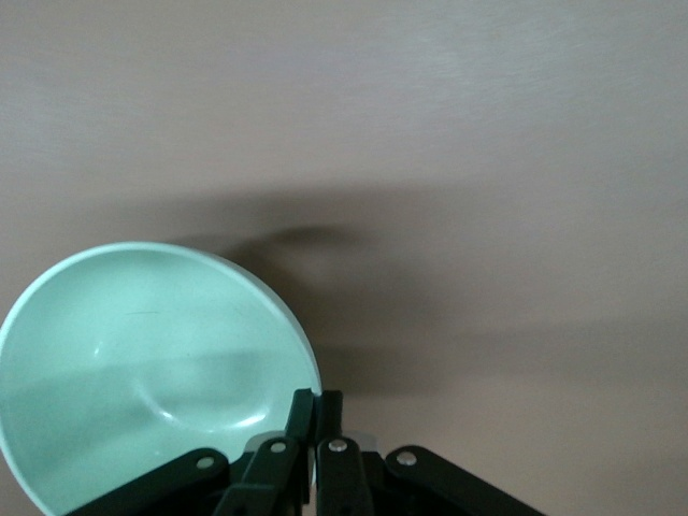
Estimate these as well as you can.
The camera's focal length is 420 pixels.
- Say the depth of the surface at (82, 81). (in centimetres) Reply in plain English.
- In camera coordinates, the surface at (82, 81) has a depth of 19.9 cm.
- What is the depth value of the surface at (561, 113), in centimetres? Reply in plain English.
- The depth of the surface at (561, 113) is 18.2 cm.
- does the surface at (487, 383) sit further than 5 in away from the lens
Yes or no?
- Yes
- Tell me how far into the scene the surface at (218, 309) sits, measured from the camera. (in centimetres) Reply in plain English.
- The surface at (218, 309) is at a depth of 18.2 cm.
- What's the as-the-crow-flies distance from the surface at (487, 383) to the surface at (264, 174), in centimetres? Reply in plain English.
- The surface at (264, 174) lies at a distance from the surface at (487, 383) of about 15.8 cm.
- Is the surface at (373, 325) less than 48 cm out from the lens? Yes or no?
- Yes
